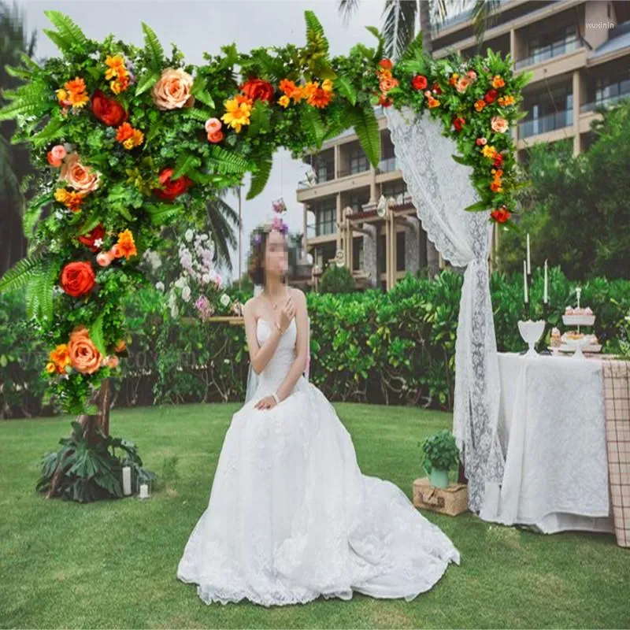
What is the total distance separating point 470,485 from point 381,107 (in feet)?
8.74

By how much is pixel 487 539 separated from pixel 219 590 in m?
1.77

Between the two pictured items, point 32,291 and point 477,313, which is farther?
point 477,313

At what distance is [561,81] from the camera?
19922 millimetres

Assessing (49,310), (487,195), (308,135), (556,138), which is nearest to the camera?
(49,310)

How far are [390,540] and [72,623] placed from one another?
168 centimetres

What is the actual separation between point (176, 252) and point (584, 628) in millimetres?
5941

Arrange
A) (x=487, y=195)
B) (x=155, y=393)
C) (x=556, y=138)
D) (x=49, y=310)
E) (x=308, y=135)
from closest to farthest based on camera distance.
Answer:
(x=49, y=310) → (x=308, y=135) → (x=487, y=195) → (x=155, y=393) → (x=556, y=138)

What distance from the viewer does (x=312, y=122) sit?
3.04 metres

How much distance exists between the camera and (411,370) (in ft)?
30.4

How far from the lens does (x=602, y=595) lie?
3189mm

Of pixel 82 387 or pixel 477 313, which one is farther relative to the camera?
pixel 477 313

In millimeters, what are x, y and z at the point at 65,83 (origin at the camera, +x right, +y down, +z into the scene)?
(-1047, -971, 2684)

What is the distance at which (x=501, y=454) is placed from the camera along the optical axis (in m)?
4.42

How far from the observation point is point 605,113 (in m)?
12.3

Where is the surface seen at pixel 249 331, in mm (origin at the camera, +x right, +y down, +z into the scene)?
(-389, 96, 3781)

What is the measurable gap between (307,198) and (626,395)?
921 inches

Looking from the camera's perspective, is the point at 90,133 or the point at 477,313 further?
the point at 477,313

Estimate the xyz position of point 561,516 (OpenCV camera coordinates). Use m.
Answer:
(1.63, 1.33, 4.22)

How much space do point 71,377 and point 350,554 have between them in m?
1.73

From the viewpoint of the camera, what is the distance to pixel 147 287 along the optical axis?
2.87m

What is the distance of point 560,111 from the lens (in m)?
20.1

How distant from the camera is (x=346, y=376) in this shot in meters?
10.2
